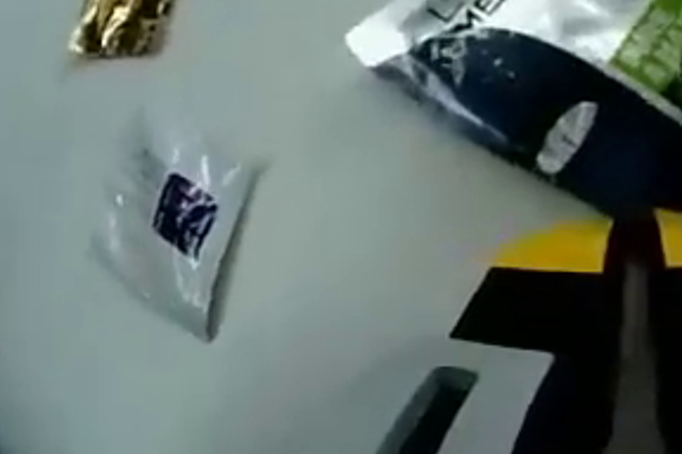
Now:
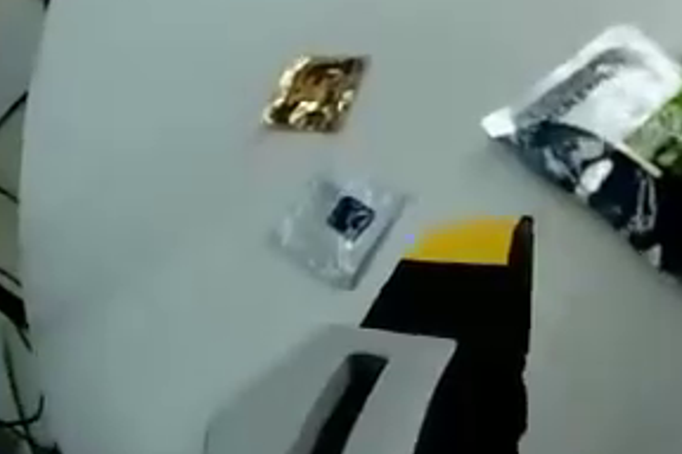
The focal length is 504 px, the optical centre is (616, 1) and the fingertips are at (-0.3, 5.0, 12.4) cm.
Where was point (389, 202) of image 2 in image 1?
[234, 180]
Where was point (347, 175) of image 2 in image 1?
[172, 136]
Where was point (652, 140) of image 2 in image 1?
[659, 55]
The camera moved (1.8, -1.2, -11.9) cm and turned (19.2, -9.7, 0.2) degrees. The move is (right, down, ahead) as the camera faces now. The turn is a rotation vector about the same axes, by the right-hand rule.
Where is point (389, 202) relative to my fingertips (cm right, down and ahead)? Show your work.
Match in image 1: (234, 180)
Lens distortion: large, but it has little effect on this depth
Corrected for the turn = (234, 180) rotated by (-19.2, 9.7, -0.2) degrees = (299, 369)
Parallax in y = 369 - 202 = 167 px
Pixels from centre = 369 - 1 = 368 px
Depth = (focal length × move down - pixels from centre × move ahead) / parallax = (504 × (-1.2) - 368 × (-11.9)) / 167 = (-604.8 - (-4379.2)) / 167 = 3774.4 / 167 = 22.6 cm
Right of the camera ≈ -11.8 cm
Down from the camera ≈ 10.4 cm
Offset = (right, down, depth) - fingertips = (-11.8, 10.4, 22.6) - (-0.3, 5.0, 12.4) = (-11.5, 5.4, 10.2) cm
Would closing now pinch that exact spot? no
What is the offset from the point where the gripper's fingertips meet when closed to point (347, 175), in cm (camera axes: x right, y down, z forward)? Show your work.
Match in image 1: (172, 136)
Lens distortion: large, but it has little effect on this depth
Corrected for the turn = (172, 136) rotated by (-19.2, 9.7, -0.2) degrees = (254, 311)
Parallax in y = 311 - 175 = 136 px
Pixels from centre = 311 - 1 = 310 px
Depth = (focal length × move down - pixels from centre × move ahead) / parallax = (504 × (-1.2) - 310 × (-11.9)) / 136 = (-604.8 - (-3689)) / 136 = 3084.2 / 136 = 22.7 cm
Right of the camera ≈ -14.3 cm
Down from the camera ≈ 9.2 cm
Offset = (right, down, depth) - fingertips = (-14.3, 9.2, 22.7) - (-0.3, 5.0, 12.4) = (-14.0, 4.2, 10.3) cm
Would closing now pinch that exact spot? no
